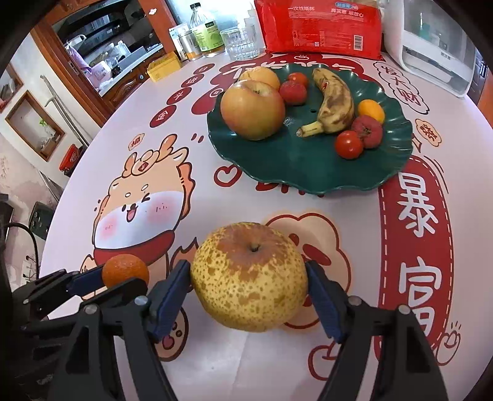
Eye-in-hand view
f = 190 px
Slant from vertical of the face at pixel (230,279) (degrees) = 84 degrees
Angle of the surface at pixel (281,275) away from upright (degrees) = 55 degrees
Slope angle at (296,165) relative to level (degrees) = 20 degrees
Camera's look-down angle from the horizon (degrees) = 58 degrees
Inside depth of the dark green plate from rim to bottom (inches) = 0.7 in
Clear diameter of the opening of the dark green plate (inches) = 8.4 in
